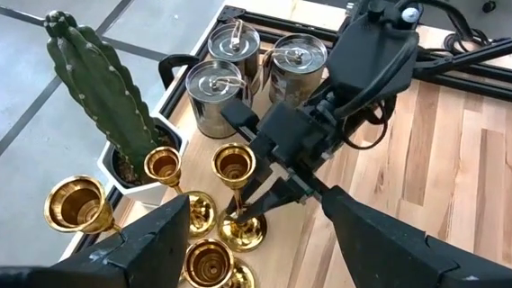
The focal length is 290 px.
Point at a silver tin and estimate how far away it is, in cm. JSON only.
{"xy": [300, 53], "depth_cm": 41.4}
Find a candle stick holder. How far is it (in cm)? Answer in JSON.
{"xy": [242, 237], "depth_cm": 38.1}
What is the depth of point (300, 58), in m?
0.41
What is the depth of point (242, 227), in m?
0.38
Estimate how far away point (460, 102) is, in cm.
64.9
